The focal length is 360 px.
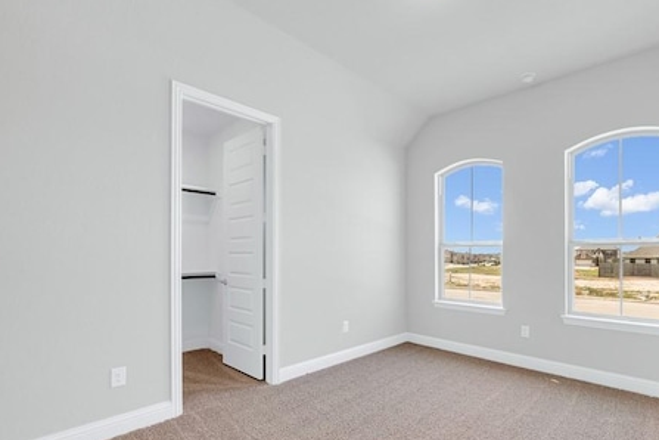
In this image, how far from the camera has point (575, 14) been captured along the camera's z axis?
99.1 inches

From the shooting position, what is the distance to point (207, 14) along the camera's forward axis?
2703 millimetres

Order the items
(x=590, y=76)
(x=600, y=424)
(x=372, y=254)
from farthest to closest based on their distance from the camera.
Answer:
(x=372, y=254) → (x=590, y=76) → (x=600, y=424)

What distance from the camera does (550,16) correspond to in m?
2.57

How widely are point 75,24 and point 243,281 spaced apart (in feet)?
7.04

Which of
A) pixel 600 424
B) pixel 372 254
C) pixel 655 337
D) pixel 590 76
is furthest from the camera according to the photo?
pixel 372 254

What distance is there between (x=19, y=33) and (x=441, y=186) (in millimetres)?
3718

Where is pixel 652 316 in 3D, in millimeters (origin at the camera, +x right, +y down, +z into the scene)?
(2733, 815, 2694)

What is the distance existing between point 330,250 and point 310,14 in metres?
1.99

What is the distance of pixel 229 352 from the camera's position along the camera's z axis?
373 centimetres

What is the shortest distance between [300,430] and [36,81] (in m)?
2.52

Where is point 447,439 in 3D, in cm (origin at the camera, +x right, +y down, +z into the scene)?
(75, 138, 209)

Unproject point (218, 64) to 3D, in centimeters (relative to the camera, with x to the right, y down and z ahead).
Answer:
(-77, -111, 292)

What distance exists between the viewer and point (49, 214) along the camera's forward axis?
2.25 metres

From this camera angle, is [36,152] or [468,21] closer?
[36,152]

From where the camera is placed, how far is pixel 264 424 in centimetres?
241

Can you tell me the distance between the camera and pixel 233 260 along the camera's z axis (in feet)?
12.4

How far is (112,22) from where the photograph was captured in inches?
98.2

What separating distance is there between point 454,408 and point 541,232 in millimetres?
1910

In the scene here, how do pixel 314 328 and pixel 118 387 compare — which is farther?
pixel 314 328

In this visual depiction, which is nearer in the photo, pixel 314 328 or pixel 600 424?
pixel 600 424

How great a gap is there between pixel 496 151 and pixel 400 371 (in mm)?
2495

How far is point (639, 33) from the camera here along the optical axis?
2.66 meters
